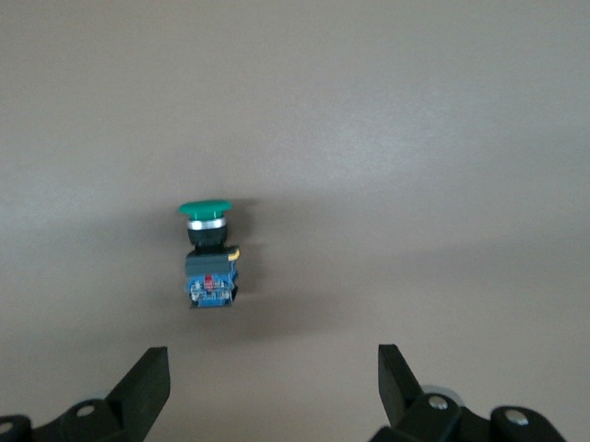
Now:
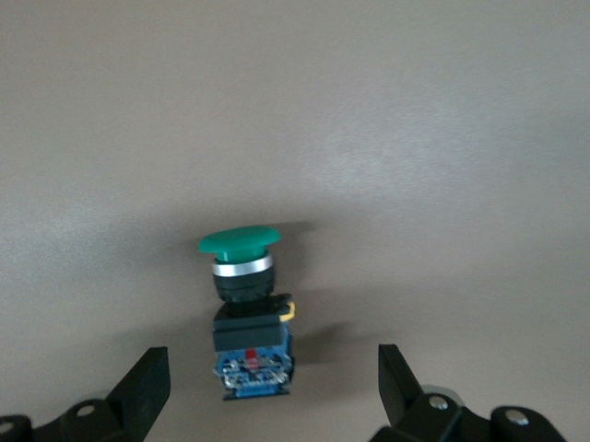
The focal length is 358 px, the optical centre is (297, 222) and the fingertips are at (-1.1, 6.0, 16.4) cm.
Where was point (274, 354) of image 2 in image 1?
[223, 280]
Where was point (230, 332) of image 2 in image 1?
[196, 265]
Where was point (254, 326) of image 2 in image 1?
[211, 262]
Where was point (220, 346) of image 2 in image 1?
[189, 273]
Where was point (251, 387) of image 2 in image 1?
[207, 301]
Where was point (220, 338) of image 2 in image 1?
[189, 268]
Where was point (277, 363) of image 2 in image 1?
[225, 286]
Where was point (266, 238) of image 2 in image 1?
[222, 207]
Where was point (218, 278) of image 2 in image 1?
[190, 230]
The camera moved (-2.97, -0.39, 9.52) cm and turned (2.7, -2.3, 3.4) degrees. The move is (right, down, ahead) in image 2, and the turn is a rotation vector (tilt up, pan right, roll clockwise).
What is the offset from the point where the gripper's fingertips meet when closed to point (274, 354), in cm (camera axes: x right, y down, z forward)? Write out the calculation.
Match in image 1: (223, 280)
Lens distortion: small
With the camera's turn undone = (223, 280) rotated by (-2.7, 2.3, -3.4) degrees = (241, 301)
Shift in y = 301 - 354 = -53 px
Pixels from centre = 301 - 222 = 79 px
Depth = (focal length * move down - pixels from centre * move ahead) / shift = (358 * (-0.39) - 79 * 9.52) / (-53) = (-139.62 - 752.08) / (-53) = -891.7 / (-53) = 16.8 cm
Right of the camera = (x - centre x) * depth / focal length = (274 - 297) * 16.8 / 358 = -1.1 cm
Down from the camera = (y - centre y) * depth / focal length = (354 - 222) * 16.8 / 358 = 6.2 cm
From the fingertips = (right, down, depth) - fingertips = (-1.1, 6.2, 16.8) - (-1.1, 6.0, 16.4) = (0.0, 0.2, 0.4) cm
Between the fingers? yes
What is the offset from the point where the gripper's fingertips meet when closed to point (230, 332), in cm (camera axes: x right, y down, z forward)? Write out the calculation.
Match in image 1: (196, 265)
Lens distortion: small
With the camera's turn undone = (196, 265) rotated by (-2.7, 2.3, -3.4) degrees = (214, 287)
Shift in y = 287 - 332 = -45 px
Pixels from centre = 287 - 222 = 65 px
Depth = (focal length * move down - pixels from centre * move ahead) / shift = (358 * (-0.39) - 65 * 9.52) / (-45) = (-139.62 - 618.8) / (-45) = -758.42 / (-45) = 16.9 cm
Right of the camera = (x - centre x) * depth / focal length = (230 - 297) * 16.9 / 358 = -3.2 cm
Down from the camera = (y - centre y) * depth / focal length = (332 - 222) * 16.9 / 358 = 5.2 cm
From the fingertips = (right, down, depth) - fingertips = (-3.2, 5.2, 16.9) - (-1.1, 6.0, 16.4) = (-2.1, -0.8, 0.5) cm
Between the fingers? maybe
